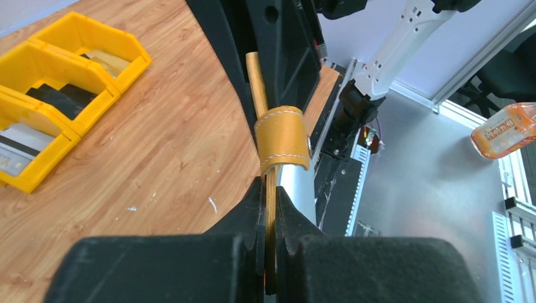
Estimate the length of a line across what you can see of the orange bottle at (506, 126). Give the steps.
Actual size ≈ 10.8 cm
Edge pixels: (498, 112), (518, 148)
Size in the image = √((518 − 498)² + (148 − 112)²) = 41 px
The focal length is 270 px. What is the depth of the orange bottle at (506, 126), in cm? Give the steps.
Distance = focal length × actual size ÷ size in the image = 270 × 10.8 ÷ 41 = 71.1 cm
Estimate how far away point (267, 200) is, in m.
0.116
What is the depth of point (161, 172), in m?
0.518
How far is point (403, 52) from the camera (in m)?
0.481
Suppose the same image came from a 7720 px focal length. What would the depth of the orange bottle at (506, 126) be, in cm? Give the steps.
Distance = focal length × actual size ÷ size in the image = 7720 × 10.8 ÷ 41 = 2033.6 cm
